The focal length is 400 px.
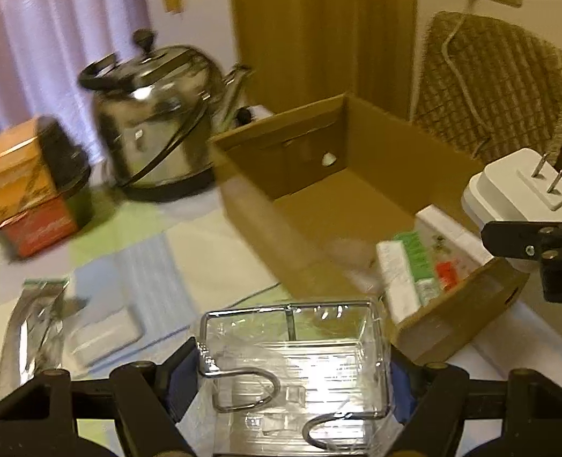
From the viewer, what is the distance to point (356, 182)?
60.0cm

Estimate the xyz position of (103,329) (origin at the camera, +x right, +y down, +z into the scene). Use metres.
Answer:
(-0.212, 0.117, 0.431)

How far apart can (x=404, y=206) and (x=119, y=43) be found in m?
1.305

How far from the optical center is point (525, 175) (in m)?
0.184

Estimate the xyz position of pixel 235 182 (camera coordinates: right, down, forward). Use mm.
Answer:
(-50, -52, 442)

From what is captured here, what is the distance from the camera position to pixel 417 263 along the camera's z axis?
1.257ft

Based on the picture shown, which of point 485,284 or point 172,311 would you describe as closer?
point 485,284

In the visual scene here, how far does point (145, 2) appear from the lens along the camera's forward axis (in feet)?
4.181

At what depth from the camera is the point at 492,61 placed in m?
0.719

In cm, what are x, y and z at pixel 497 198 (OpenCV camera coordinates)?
(11.2, -1.7, 18.5)

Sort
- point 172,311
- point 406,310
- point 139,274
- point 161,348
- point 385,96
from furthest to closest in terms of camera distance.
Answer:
point 385,96
point 139,274
point 172,311
point 161,348
point 406,310

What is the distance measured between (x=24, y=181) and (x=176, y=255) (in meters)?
0.240

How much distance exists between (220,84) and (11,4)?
117.5 centimetres

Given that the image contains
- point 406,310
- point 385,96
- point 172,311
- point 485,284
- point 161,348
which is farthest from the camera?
point 385,96

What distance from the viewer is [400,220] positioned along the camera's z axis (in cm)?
52.8

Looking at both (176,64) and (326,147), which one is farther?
(326,147)

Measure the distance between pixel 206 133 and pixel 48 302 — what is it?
32.0 cm

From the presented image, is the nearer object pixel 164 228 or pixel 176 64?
pixel 176 64

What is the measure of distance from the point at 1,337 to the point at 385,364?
0.516m

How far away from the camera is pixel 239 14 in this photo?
2.320ft

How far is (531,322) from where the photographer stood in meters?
0.374

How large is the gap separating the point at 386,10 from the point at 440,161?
63.4cm

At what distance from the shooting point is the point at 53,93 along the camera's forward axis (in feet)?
4.290
